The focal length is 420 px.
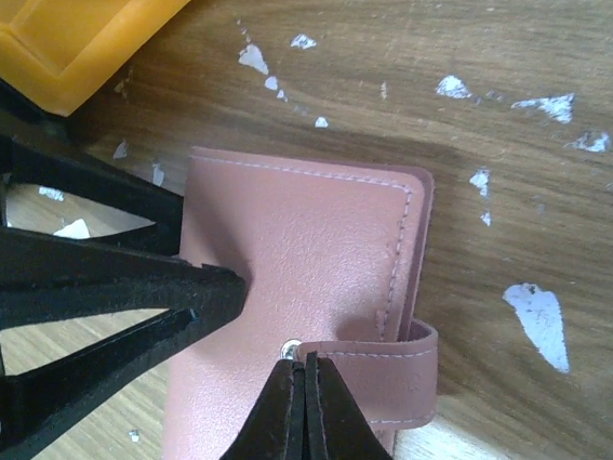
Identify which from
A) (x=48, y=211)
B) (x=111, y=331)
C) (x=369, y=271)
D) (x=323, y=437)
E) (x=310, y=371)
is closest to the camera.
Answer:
(x=323, y=437)

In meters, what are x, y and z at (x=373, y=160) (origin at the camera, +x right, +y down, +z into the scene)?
(0.019, -0.020, 0.123)

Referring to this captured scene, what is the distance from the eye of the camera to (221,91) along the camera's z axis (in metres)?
0.148

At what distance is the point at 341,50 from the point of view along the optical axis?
0.416ft

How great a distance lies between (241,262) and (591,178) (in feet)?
0.298

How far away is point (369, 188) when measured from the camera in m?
0.103

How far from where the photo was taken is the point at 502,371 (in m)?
0.107

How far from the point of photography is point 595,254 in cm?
9.7

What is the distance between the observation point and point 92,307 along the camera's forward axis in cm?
8.8

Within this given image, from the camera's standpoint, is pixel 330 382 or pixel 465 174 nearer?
pixel 330 382

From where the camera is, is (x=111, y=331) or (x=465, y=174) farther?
(x=111, y=331)

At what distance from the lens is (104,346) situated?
110 millimetres

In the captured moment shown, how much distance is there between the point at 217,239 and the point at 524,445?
0.098m

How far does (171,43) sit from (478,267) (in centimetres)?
13.4

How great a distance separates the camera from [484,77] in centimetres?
10.8

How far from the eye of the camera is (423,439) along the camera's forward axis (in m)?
0.116

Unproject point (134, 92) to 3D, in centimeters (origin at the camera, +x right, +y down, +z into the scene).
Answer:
(-6.9, -5.5, 16.9)

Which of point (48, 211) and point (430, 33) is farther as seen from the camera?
point (48, 211)

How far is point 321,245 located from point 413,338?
1.32 inches

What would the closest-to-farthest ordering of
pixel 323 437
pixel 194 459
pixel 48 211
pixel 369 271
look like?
pixel 323 437
pixel 369 271
pixel 194 459
pixel 48 211

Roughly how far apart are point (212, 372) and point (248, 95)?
0.091 m

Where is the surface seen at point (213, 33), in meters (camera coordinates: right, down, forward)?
(-0.033, -0.070, 0.150)
